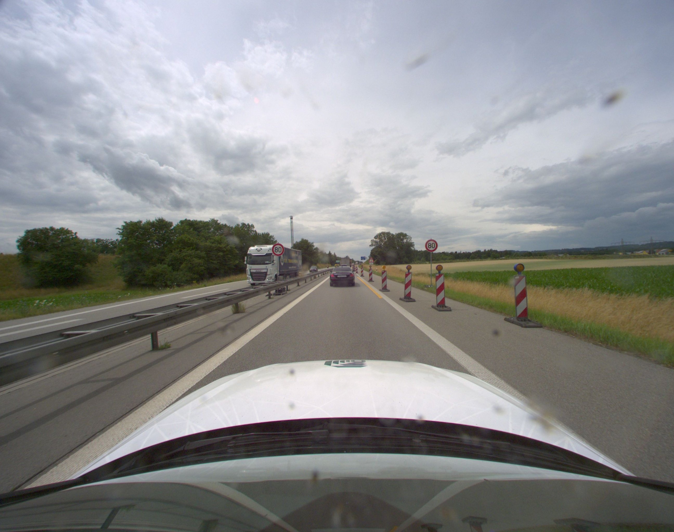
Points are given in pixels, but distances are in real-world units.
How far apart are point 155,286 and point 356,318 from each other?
5871 centimetres

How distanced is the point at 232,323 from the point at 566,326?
26.8 feet

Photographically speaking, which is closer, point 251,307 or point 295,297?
point 251,307

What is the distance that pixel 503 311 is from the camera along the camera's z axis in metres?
7.58

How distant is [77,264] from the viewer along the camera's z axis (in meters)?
52.4

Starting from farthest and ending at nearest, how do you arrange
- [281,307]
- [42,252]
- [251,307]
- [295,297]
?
[42,252] > [295,297] > [251,307] > [281,307]

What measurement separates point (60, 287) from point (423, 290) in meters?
72.1

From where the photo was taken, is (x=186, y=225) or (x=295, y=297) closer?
(x=295, y=297)

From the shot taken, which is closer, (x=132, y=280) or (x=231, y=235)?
(x=132, y=280)

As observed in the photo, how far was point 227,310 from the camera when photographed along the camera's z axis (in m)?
10.4

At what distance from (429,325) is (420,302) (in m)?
4.04

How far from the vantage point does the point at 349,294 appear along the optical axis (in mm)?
13287

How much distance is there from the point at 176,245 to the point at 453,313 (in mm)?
64306

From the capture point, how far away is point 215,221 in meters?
72.5

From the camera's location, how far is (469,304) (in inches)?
370

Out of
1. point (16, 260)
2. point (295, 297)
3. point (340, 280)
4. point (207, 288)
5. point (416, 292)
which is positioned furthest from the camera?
point (16, 260)

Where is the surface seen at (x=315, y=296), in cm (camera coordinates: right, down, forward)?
(-130, 156, 1251)

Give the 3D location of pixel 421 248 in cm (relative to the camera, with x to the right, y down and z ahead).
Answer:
(476, -91, 1511)

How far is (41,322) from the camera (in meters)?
8.87

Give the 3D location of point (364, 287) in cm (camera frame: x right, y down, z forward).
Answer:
(155, 154, 1710)

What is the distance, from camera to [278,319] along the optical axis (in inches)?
284

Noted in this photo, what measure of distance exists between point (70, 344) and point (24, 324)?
9097 millimetres

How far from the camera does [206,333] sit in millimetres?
6174
